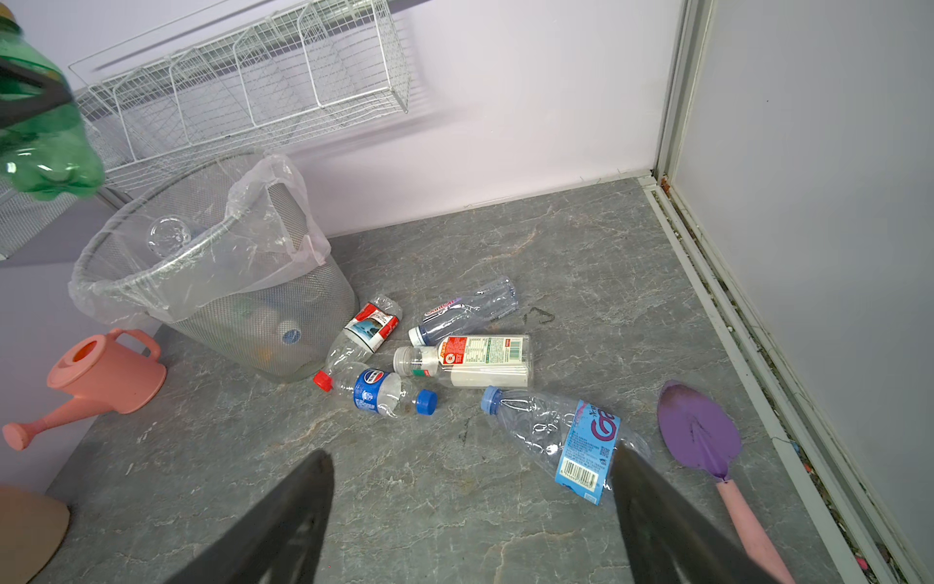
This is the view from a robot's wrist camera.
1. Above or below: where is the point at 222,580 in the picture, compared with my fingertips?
Below.
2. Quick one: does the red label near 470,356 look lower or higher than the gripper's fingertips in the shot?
Higher.
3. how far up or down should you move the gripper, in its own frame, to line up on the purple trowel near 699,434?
Down 213 mm.
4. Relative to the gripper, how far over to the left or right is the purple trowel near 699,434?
Right 251 mm.
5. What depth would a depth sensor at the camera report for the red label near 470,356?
446 mm.
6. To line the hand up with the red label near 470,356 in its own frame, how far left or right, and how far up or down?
Right 2 mm, down 199 mm.
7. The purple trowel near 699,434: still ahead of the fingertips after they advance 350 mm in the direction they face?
No.
